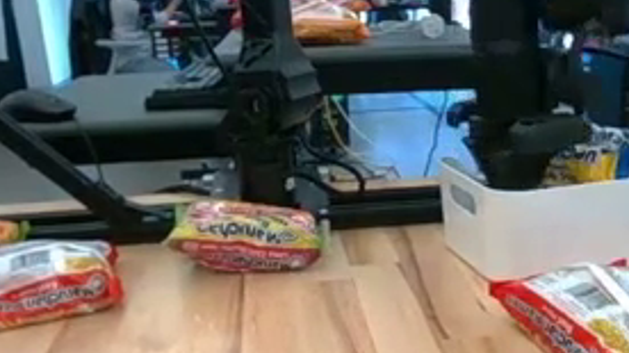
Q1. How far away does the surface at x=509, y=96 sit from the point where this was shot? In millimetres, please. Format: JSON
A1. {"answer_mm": 604}

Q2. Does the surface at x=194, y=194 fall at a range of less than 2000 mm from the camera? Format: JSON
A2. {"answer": true}

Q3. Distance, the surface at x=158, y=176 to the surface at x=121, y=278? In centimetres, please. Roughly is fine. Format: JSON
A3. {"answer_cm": 40}

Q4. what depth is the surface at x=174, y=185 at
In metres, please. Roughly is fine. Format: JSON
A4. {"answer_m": 0.94}

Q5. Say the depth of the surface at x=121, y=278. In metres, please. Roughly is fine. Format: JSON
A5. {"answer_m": 0.66}

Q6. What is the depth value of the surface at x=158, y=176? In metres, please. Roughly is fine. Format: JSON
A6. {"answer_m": 1.05}

